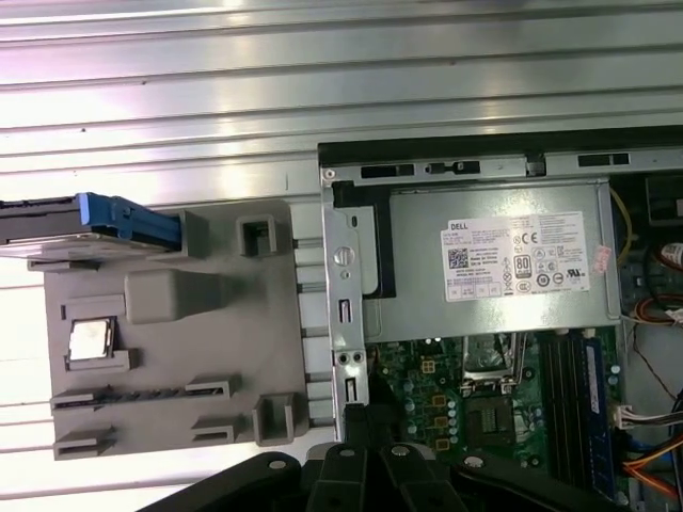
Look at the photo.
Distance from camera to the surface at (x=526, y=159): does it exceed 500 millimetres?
nope
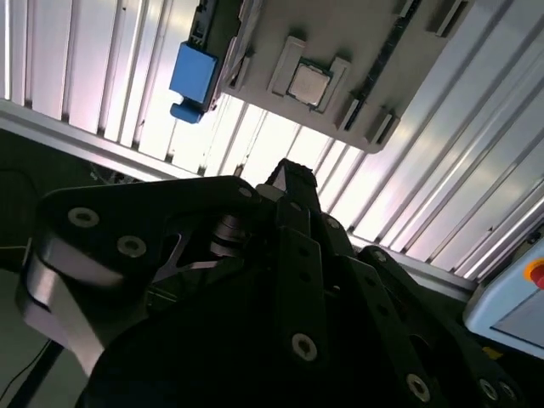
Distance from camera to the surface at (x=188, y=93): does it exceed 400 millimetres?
nope
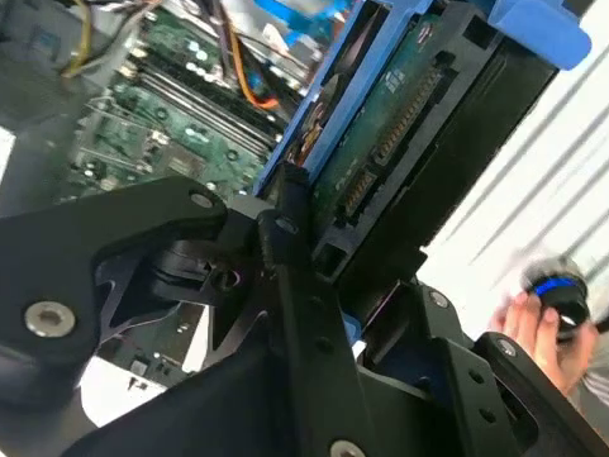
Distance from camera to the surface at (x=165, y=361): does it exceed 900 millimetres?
nope
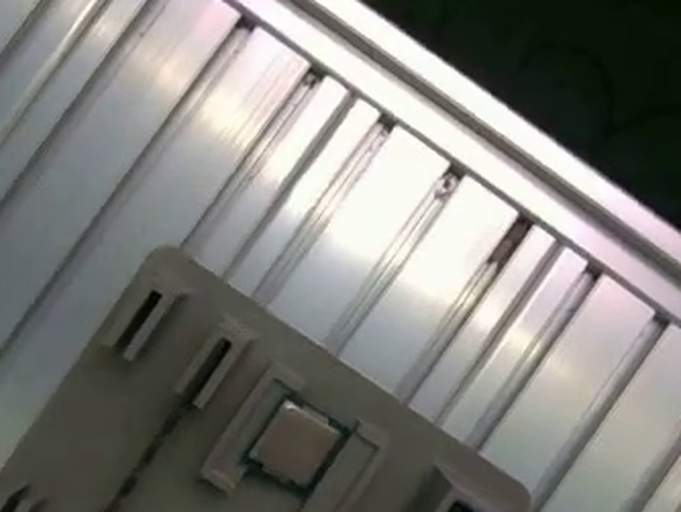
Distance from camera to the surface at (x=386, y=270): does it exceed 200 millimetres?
yep
